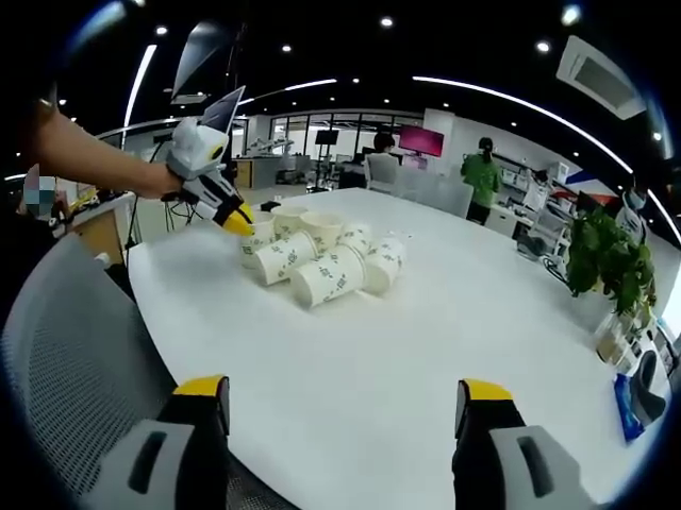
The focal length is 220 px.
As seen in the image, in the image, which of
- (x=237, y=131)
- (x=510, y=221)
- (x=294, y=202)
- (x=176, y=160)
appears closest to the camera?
(x=176, y=160)

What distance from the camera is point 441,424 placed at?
16.4 centimetres

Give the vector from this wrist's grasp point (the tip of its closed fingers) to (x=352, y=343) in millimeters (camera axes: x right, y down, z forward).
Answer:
(2, 28, 126)

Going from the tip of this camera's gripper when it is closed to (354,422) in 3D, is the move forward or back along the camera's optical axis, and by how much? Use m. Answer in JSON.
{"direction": "forward", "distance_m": 0.040}

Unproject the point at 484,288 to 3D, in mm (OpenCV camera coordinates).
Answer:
(307, 35, 409)

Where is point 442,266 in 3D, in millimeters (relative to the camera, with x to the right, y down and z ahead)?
(228, -14, 471)

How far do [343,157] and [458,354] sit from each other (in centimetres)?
524.1

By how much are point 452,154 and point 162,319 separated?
5.06 m

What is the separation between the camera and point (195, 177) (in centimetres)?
25.0

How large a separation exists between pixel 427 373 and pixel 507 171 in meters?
4.94

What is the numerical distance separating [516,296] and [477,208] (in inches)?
81.86

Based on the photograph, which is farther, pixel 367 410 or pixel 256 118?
pixel 256 118

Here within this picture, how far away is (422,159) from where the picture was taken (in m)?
2.65

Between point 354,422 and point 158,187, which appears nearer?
point 354,422

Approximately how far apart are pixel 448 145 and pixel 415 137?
2.03 metres

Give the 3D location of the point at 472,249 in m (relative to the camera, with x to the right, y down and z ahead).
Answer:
(0.413, -0.073, 0.615)

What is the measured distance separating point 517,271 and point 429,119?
4.65m

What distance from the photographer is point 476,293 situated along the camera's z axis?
1.267 ft

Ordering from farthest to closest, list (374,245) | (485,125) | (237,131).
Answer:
(237,131) > (485,125) > (374,245)

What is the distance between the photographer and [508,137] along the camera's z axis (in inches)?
120.29

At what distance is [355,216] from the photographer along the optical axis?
717 millimetres

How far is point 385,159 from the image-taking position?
2.00 m

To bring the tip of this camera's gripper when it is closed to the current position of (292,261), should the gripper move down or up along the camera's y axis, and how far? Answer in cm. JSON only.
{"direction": "up", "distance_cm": 7.0}

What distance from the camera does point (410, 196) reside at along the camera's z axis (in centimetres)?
111.4

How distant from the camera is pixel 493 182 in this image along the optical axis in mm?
1803

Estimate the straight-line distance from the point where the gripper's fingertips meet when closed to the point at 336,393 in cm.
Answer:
9.1

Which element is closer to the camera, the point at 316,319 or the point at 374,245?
the point at 316,319
